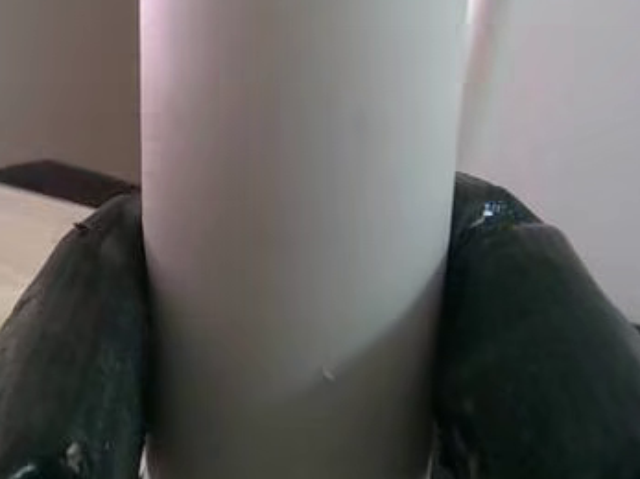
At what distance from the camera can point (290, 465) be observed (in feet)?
0.248

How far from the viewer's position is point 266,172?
6.7 centimetres

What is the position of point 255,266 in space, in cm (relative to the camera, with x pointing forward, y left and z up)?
(6.9, 0.6, -0.2)

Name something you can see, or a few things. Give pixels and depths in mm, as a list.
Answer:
- tube (294, 96): 65 mm

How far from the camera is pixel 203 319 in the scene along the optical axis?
0.073 metres

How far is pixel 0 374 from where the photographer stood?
0.201 feet

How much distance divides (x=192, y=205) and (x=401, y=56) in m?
0.024

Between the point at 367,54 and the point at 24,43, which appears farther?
the point at 24,43

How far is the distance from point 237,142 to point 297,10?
13 millimetres

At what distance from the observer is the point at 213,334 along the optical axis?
0.073 meters

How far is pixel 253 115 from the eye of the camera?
6.6 centimetres

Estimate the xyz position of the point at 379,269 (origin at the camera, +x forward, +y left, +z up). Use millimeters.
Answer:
(71, -5, -3)

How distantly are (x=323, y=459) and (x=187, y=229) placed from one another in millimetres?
26

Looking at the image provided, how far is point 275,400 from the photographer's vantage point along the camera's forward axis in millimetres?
73

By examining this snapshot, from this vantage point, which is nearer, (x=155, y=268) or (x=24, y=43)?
(x=155, y=268)

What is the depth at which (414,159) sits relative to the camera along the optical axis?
7.0cm

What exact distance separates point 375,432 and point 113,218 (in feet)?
0.114
